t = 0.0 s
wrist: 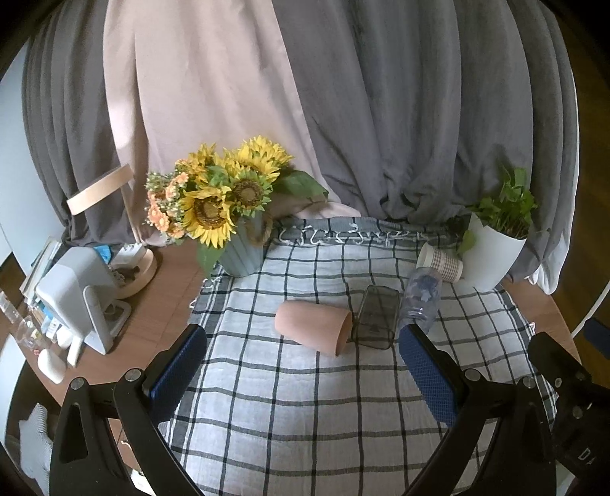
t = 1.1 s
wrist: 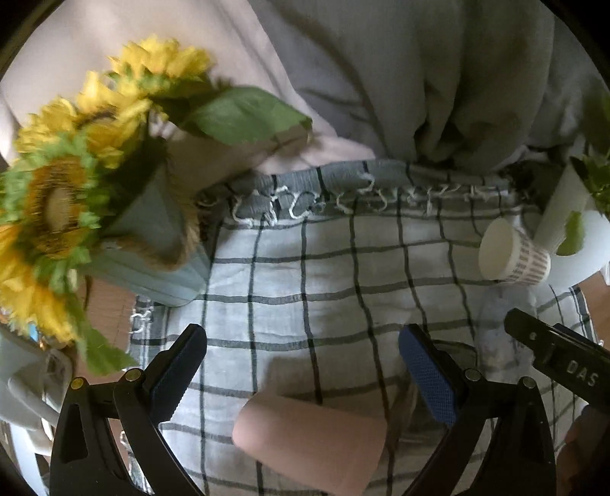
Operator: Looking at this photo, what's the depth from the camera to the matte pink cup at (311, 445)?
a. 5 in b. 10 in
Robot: a. 5 in
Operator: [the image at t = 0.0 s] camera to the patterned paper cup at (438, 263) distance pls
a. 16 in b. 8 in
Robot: a. 16 in
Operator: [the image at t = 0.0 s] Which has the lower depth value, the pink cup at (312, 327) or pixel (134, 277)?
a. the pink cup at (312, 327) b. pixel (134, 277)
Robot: a. the pink cup at (312, 327)
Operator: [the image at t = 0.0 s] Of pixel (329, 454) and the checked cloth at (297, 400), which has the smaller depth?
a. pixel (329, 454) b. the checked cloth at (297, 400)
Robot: a. pixel (329, 454)
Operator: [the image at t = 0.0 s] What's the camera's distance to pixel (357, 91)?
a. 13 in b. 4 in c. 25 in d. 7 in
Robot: a. 13 in
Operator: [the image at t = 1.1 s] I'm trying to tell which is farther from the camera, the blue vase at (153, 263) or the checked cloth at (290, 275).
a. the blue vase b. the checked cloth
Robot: b. the checked cloth
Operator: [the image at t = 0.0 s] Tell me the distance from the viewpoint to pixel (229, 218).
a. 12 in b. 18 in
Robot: a. 12 in
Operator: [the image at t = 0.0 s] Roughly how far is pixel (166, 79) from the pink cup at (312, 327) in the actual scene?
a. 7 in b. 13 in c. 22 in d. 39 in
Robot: c. 22 in
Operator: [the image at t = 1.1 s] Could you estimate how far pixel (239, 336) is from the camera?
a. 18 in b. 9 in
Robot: b. 9 in
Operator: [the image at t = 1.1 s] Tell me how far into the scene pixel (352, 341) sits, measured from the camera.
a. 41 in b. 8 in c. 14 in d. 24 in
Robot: b. 8 in
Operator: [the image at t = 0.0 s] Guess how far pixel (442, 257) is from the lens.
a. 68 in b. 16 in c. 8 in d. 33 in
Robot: b. 16 in
